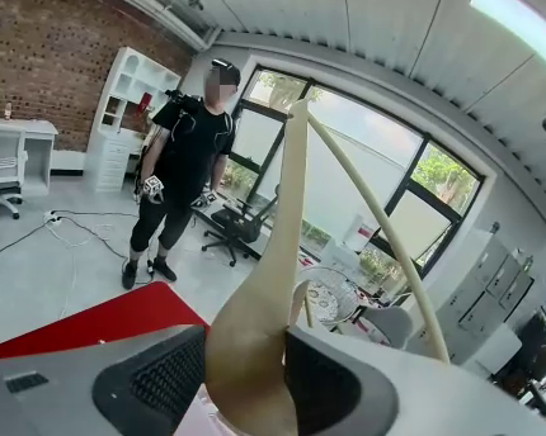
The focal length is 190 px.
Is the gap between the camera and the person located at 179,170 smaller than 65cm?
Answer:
No
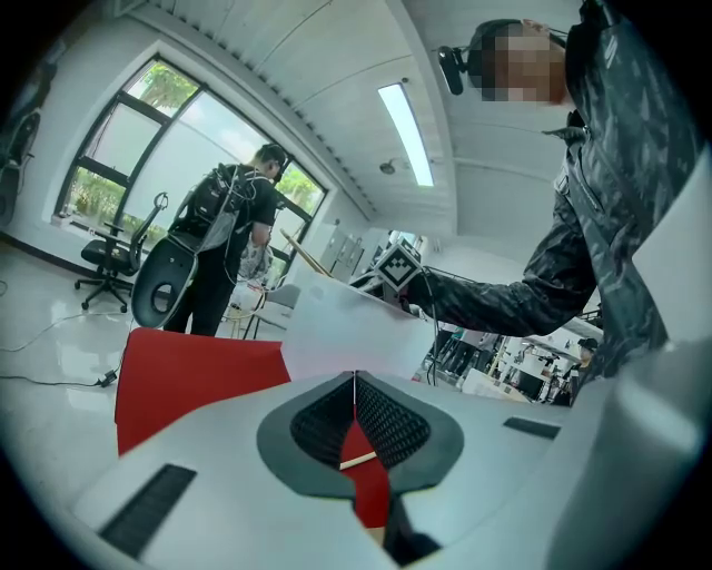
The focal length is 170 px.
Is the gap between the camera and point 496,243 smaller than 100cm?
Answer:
No
